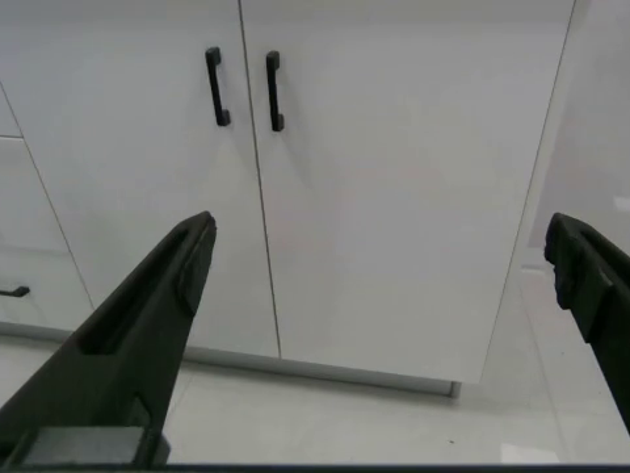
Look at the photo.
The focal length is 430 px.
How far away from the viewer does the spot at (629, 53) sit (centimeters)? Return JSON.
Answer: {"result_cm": 94.5}
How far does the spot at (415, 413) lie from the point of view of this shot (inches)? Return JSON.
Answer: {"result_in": 33.2}
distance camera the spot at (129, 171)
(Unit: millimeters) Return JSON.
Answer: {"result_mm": 714}
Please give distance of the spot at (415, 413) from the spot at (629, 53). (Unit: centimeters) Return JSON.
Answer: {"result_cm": 96.4}
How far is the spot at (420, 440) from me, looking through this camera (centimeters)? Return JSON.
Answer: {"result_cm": 79.1}
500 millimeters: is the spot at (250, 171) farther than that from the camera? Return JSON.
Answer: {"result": true}
